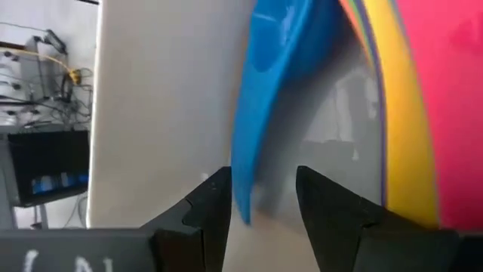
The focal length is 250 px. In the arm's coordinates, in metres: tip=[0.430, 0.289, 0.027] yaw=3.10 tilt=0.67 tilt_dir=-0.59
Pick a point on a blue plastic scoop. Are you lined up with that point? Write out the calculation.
Blue plastic scoop: pixel (282, 46)
Where the gripper would land if lowered vertically: (284, 174)
Gap right in the image ~ 0.010 m
Gap up in the image ~ 0.057 m
Image right, in the arm's axes = (cos(yaw), sin(yaw)) = (cos(3.10), sin(3.10)) = (-0.999, 0.042)
Image up, in the arm's axes = (-sin(yaw), cos(yaw)) = (-0.042, -0.999)
Move = gap right * image right + gap up * image up = 0.010 * (-0.999, 0.042) + 0.057 * (-0.042, -0.999) = (-0.012, -0.057) m
Target = tip + move = (0.430, 0.289) + (-0.012, -0.057) = (0.418, 0.232) m
Distance to move = sqrt((-0.012)**2 + (-0.057)**2) = 0.058 m
Lined up (within 0.02 m)? 0.058 >= 0.02, so no
